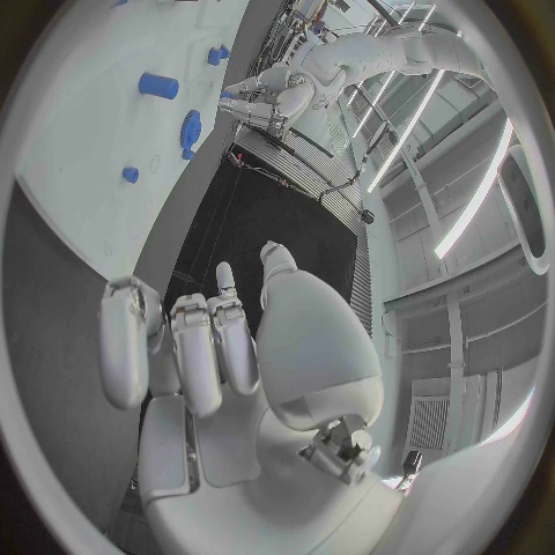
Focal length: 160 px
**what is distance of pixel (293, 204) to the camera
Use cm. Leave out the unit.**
119

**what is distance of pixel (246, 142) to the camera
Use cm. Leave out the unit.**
112

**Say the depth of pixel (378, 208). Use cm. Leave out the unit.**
242

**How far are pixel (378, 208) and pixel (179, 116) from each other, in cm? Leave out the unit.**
323

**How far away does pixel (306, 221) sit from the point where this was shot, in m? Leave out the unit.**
1.22

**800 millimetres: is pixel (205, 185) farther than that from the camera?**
nope

